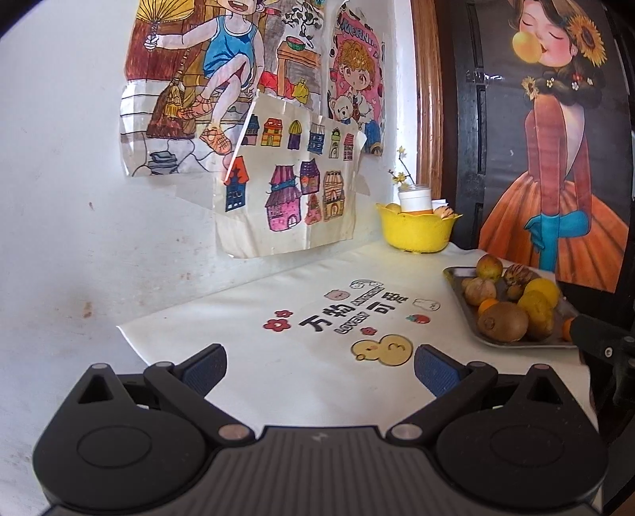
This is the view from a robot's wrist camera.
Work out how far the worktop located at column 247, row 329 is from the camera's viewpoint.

12.5 in

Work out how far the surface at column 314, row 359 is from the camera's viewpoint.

10.8 in

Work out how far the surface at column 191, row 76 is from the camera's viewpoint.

11.4 in

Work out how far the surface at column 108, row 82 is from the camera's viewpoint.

8.3 in

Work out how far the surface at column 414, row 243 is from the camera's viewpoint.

25.5 in

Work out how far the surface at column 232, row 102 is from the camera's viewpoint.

13.9 in

